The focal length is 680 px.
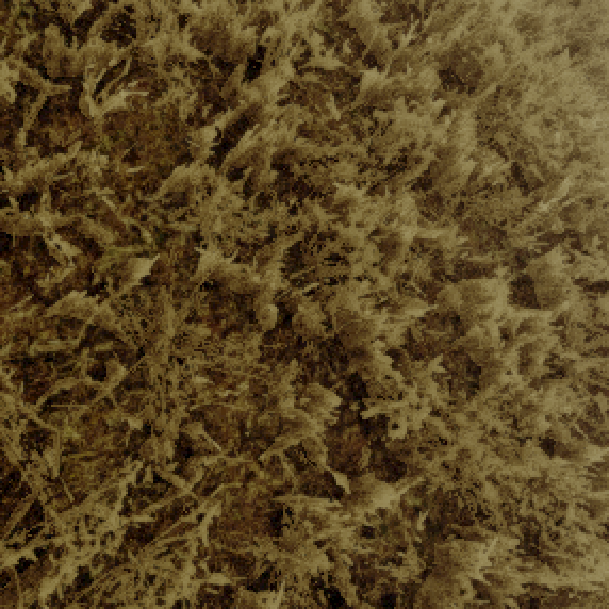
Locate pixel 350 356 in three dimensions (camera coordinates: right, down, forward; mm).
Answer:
(232, 220, 3389)

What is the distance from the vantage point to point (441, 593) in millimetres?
3268

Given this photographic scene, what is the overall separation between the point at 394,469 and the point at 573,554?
0.96m

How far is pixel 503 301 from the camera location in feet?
11.2

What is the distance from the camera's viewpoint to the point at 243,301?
3.26 meters

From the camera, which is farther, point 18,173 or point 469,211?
point 469,211

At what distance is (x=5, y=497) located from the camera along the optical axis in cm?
281

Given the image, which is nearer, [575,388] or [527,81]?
[527,81]

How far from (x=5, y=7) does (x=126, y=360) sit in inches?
65.8

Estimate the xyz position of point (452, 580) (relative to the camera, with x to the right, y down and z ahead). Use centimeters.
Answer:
(67, 116, 328)

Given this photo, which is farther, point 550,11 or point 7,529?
point 550,11

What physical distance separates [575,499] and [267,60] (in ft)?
8.69

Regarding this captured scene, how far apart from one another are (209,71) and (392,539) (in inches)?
94.0

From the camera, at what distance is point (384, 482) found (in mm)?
3158

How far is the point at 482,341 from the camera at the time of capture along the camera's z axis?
3512 millimetres

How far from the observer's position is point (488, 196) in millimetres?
3782

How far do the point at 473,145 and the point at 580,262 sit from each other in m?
1.17

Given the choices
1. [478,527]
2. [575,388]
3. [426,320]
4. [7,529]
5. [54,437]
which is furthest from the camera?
[575,388]

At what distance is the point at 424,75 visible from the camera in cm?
342

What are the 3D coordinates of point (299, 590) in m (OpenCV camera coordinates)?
(0.00, 1.03, 2.88)

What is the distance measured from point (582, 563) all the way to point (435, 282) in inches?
56.7

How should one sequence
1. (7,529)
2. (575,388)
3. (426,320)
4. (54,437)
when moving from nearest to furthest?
(7,529)
(54,437)
(426,320)
(575,388)

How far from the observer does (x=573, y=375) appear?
12.6 ft
